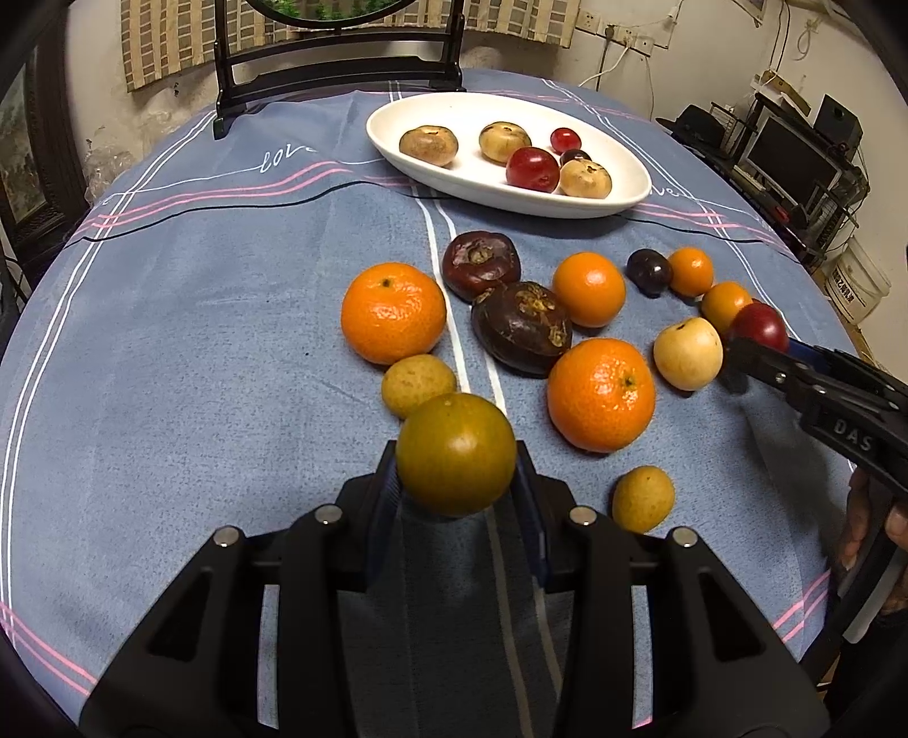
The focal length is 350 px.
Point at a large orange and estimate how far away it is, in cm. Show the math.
Position in the image: (392, 311)
Opposite edges: (342, 327), (443, 296)
Span in pixels = √((443 − 342)² + (327 − 296)²) = 106 px
Actual span ≈ 4.3 cm
Depth = focal length × actual span ÷ span in pixels = 350 × 4.3 ÷ 106 = 14.2 cm
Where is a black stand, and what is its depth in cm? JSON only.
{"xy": [442, 72], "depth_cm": 39.9}
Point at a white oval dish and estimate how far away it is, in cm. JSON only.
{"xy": [468, 111], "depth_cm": 32.2}
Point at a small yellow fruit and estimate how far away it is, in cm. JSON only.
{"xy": [644, 493], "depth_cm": 10.9}
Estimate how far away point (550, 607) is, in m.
0.100
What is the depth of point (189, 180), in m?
0.232
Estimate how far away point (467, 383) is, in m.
0.152
